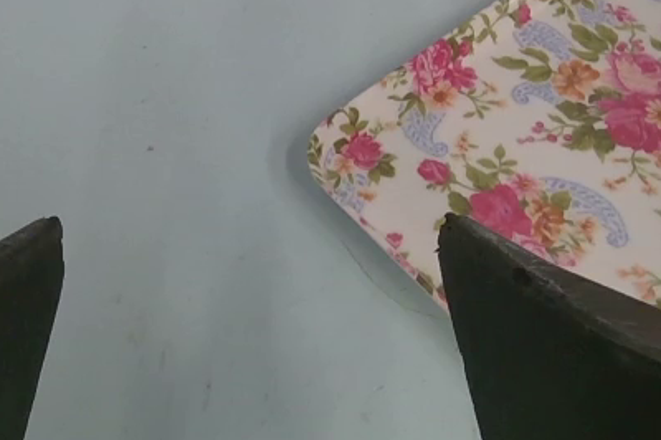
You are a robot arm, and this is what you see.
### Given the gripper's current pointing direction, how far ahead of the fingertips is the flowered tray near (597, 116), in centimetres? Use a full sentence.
Counting only the direction the gripper points, the flowered tray near (597, 116) is ahead of the jaw tips by 11 centimetres.

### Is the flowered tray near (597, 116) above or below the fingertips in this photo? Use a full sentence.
In the photo, the flowered tray near (597, 116) is above the fingertips.

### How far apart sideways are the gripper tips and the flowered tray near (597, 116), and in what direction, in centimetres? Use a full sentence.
In the left-right direction, the flowered tray near (597, 116) is displaced from the claw by 15 centimetres right.

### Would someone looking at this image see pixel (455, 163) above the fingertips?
Yes.

